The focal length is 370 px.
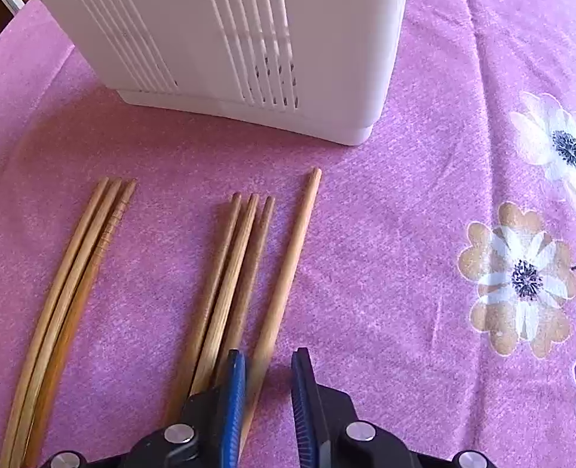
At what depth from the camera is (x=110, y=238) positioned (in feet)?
0.49

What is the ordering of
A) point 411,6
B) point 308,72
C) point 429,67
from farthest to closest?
point 411,6 → point 429,67 → point 308,72

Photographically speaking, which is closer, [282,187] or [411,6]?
[282,187]

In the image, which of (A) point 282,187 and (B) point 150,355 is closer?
(B) point 150,355

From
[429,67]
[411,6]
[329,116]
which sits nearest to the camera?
[329,116]

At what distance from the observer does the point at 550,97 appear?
0.16 m

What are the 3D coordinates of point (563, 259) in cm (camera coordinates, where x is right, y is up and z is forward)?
(12.3, -0.7, 13.1)

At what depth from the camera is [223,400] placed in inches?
3.51

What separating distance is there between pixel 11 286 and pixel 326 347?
156 mm

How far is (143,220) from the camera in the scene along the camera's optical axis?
5.98 inches

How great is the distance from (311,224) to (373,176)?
34 mm

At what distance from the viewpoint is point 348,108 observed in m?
0.13

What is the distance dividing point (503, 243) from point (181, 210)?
0.447ft

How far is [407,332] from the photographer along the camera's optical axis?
0.13m

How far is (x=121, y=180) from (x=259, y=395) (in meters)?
0.11

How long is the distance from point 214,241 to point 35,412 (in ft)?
0.38

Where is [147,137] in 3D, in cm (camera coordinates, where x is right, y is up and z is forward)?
(-6.8, 4.9, 16.8)

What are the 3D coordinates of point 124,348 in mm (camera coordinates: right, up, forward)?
(-66, -45, 133)

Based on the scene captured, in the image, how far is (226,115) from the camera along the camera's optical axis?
161 millimetres

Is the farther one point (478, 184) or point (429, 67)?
point (429, 67)

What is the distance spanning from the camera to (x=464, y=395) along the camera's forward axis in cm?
11.7

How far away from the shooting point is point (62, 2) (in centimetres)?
10.1

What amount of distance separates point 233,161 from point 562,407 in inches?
7.02
